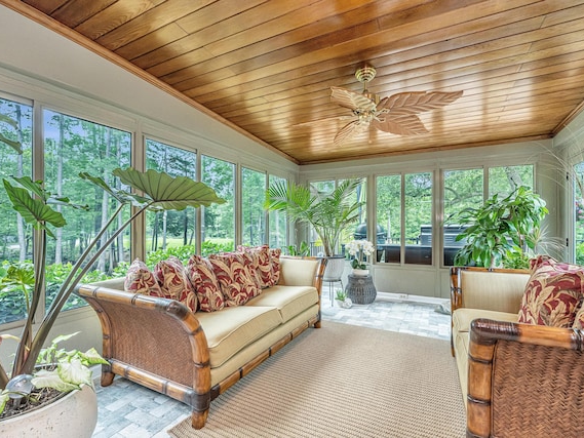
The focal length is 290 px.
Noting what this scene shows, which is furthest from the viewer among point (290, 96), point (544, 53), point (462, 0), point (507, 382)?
point (290, 96)

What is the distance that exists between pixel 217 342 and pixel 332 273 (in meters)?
2.65

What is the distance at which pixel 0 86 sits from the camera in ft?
5.90

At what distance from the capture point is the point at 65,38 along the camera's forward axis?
189cm

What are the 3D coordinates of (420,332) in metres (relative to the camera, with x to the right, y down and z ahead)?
(1.40, 1.24, 3.21)

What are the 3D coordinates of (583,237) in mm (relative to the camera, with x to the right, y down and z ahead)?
(3315, 211, 3397)

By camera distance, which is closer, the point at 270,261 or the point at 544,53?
the point at 544,53

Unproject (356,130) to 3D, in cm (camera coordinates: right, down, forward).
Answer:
(56, -76, 254)

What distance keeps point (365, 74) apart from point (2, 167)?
258 cm

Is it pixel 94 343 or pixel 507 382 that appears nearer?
pixel 507 382

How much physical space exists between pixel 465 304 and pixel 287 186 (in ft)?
11.4

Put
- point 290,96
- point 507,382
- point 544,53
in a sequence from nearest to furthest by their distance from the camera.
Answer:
point 507,382
point 544,53
point 290,96

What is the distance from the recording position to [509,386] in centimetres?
112

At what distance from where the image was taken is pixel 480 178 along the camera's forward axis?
4.38 metres

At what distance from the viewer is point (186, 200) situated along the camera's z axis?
5.19ft

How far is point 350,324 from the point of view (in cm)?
342

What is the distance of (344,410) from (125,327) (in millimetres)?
1508

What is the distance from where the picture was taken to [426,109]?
2.07 metres

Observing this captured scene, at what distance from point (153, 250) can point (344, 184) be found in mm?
2766

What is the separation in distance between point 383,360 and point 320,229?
2.24 m

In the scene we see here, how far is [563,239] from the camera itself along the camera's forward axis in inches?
151

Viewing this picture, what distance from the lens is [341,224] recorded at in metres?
4.34

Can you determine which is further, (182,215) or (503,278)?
(182,215)
